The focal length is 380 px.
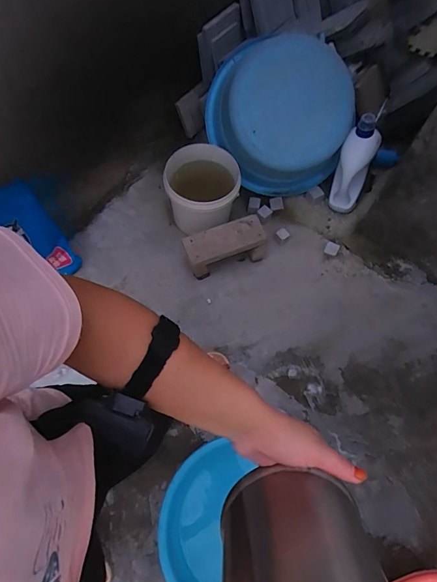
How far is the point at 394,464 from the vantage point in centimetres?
118.6

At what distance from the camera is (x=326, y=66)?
1.23m

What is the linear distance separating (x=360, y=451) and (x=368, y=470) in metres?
0.06

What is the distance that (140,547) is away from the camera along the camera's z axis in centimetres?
108.2

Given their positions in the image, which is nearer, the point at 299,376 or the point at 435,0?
the point at 299,376

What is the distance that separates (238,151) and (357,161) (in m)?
0.41

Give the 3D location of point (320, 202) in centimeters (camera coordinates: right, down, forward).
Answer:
(38.9, -33.8, 143.0)

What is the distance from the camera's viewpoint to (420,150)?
3.255 ft

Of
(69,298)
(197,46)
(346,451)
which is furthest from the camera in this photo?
(197,46)

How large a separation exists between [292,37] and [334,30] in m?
0.42

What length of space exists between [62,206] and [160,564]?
1194mm

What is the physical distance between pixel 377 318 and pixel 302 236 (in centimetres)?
40.3

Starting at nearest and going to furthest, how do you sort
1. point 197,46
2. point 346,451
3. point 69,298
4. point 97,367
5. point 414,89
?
1. point 69,298
2. point 97,367
3. point 346,451
4. point 197,46
5. point 414,89

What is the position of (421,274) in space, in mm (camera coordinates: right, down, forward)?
(708, -59, 1308)

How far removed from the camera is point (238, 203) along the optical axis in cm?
145.2

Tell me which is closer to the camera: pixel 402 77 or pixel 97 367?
pixel 97 367

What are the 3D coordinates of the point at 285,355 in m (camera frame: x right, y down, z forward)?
(0.231, 0.223, 1.295)

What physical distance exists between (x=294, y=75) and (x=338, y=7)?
0.65 metres

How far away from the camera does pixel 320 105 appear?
4.138ft

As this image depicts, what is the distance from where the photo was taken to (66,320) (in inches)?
10.63

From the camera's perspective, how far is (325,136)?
1.29 m

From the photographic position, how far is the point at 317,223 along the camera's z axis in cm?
144.5

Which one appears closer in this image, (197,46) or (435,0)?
(197,46)
